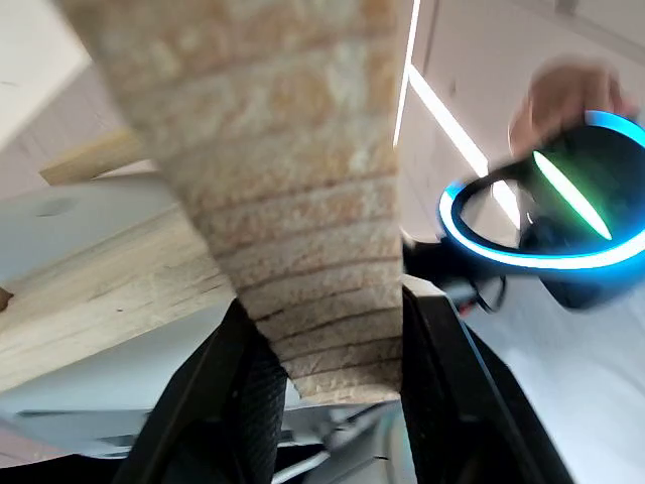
Who's farther from the camera here, the point at [364, 309] or the point at [217, 81]?

point at [364, 309]

Say the depth of the point at [370, 213]. [cm] Number only.

5.6

Find the depth of the point at [428, 338]. [cm] Number only.

6.1

Determine the distance from the point at [428, 338] to the point at [364, 309]. [cm] Number only.

1.4

How far is the point at [286, 142] to the point at [370, 213] in cm? Number only.

1.9

Estimate how far from the lens the point at [286, 142] is. [cm] Number only.

5.0

What's the as-the-crow-flies distance from the point at [551, 453] to the point at [112, 93] in cm? Number only.

8.9

